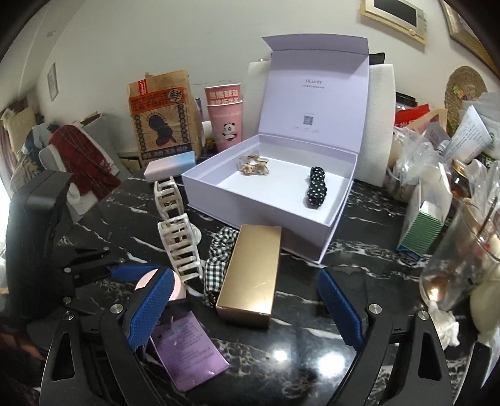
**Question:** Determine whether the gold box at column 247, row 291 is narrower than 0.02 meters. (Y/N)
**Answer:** N.

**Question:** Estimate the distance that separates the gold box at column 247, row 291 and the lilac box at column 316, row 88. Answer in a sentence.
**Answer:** The gold box at column 247, row 291 and the lilac box at column 316, row 88 sit about 0.383 meters from each other.

